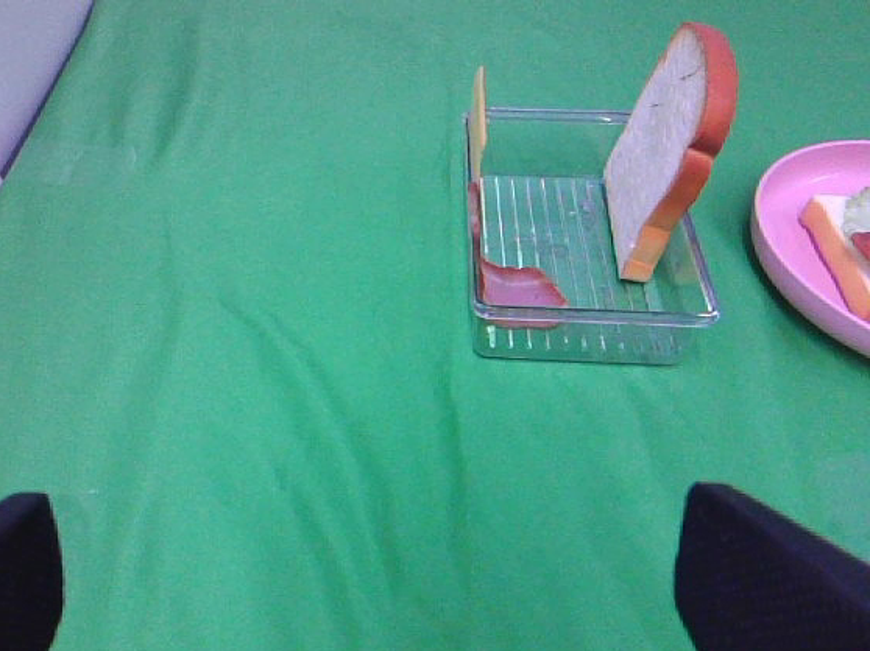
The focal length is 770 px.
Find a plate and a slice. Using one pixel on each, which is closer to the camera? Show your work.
Plate: pixel (833, 167), depth ≈ 55.1 cm
Slice: pixel (657, 172), depth ≈ 46.0 cm
Depths: 46.0 < 55.1
Answer: slice
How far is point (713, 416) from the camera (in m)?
0.435
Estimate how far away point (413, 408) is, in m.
0.434
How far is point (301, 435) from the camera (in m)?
0.422
